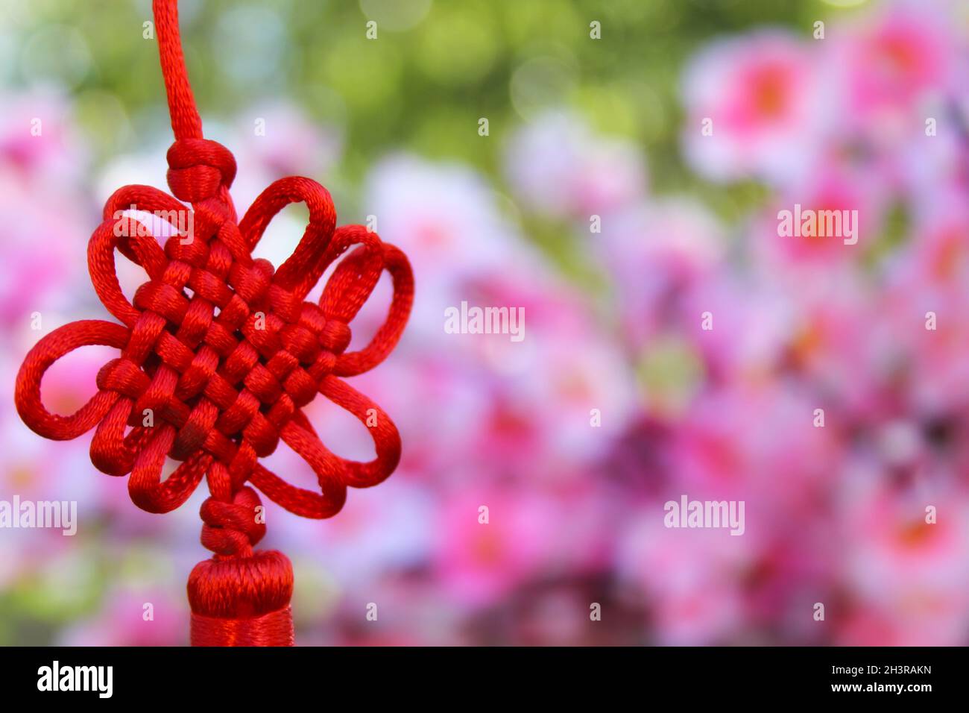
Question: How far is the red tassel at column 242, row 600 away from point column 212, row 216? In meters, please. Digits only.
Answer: 0.046

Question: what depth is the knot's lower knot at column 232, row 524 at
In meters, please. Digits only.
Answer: 0.169

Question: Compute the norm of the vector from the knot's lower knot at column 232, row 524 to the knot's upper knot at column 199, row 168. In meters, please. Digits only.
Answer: 0.043

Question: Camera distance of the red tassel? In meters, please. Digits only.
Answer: 0.168

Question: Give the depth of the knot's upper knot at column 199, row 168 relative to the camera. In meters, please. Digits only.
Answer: 0.169

